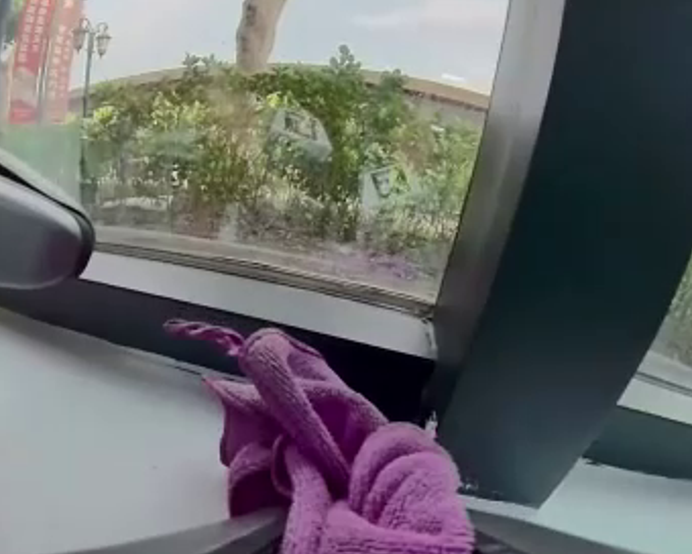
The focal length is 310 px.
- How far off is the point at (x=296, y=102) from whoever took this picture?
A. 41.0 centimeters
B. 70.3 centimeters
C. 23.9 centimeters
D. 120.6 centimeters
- C
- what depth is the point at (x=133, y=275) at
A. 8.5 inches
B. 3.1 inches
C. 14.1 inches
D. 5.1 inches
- A
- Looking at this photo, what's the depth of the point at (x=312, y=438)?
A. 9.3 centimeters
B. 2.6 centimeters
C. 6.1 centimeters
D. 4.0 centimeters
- A
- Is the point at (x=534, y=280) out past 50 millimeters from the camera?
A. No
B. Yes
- B
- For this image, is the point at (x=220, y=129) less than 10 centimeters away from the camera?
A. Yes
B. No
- B
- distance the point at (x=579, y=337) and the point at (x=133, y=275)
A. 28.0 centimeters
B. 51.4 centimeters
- A
